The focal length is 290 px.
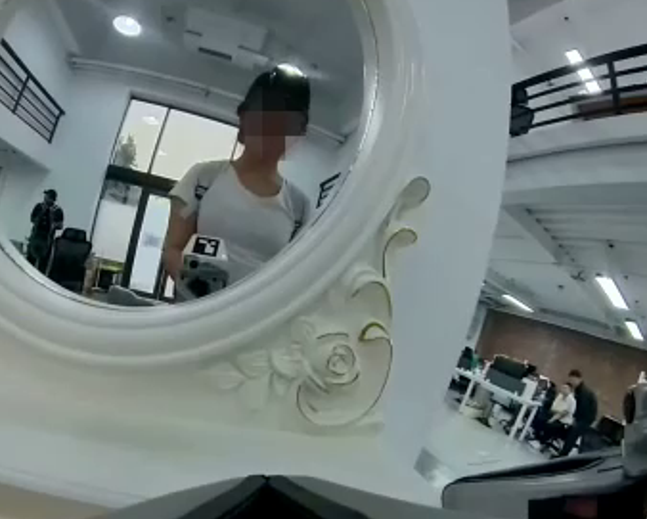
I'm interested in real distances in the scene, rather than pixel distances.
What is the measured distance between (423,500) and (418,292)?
0.252 metres

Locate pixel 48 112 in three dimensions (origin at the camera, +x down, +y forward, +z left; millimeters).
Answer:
(-2401, 2959, 3637)

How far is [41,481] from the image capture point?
0.091m

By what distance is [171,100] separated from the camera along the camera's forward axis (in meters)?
3.817

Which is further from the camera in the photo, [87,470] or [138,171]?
[138,171]

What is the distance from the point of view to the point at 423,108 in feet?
1.143

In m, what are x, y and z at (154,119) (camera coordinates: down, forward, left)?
(-2.147, 3.716, 2.294)

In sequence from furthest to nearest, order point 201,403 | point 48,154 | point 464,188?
point 48,154
point 464,188
point 201,403

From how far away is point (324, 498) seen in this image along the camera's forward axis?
6.7 cm

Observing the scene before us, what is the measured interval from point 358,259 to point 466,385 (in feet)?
17.622

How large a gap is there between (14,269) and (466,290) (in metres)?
0.568

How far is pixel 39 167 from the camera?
9.496 feet

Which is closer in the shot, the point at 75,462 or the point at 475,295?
the point at 75,462

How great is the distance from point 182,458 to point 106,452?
0.207 ft

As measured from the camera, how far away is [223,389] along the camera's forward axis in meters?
0.251

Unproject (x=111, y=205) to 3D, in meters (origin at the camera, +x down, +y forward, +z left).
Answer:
(-0.892, 3.410, 2.824)

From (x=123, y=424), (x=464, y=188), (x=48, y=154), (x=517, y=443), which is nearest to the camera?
(x=123, y=424)

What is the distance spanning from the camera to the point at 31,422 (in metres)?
0.134

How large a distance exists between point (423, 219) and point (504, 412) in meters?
5.220

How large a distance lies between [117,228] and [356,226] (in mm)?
4226

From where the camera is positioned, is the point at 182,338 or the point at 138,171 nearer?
the point at 182,338

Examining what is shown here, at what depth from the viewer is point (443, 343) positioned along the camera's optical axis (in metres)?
0.426

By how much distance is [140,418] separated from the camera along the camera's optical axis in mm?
210
